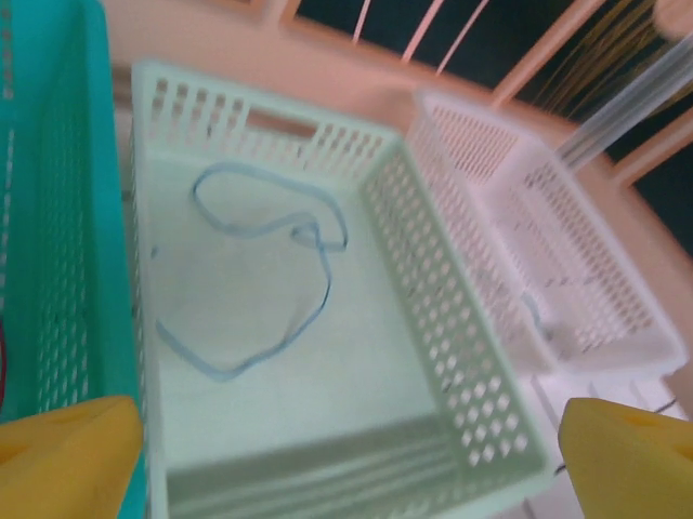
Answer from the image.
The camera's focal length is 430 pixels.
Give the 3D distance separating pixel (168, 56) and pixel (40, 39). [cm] 11.8 centimeters
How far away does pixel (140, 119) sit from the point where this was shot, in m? 0.274 meters
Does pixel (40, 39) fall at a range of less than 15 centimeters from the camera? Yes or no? no
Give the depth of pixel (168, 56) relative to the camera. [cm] 38.7 centimeters
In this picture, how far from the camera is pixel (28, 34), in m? 0.282 meters
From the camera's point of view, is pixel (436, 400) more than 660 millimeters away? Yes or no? no
